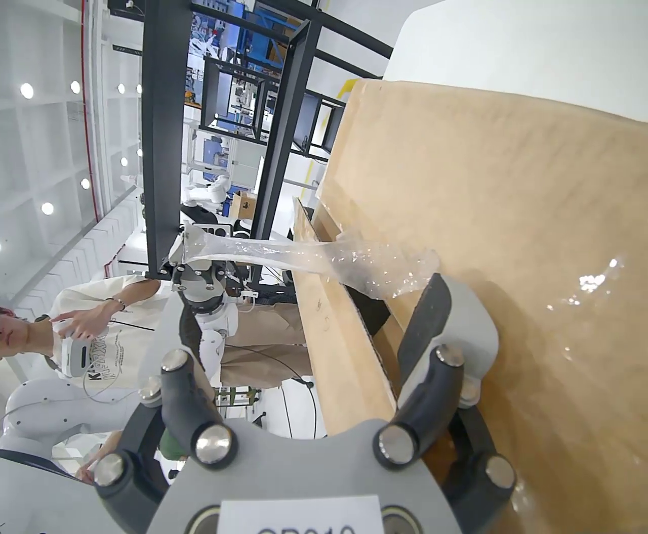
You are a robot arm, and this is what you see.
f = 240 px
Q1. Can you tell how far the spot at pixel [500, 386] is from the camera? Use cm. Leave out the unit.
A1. 8.7

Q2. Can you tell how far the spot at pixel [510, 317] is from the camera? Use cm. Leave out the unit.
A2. 9.0

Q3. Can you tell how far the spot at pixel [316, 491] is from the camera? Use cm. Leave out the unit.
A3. 5.1

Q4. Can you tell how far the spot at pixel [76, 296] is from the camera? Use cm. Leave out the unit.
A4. 74.7

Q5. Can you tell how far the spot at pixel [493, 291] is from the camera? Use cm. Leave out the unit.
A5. 9.2

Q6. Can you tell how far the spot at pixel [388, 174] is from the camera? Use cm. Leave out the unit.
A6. 15.7

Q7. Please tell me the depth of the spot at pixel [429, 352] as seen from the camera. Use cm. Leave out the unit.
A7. 7.6

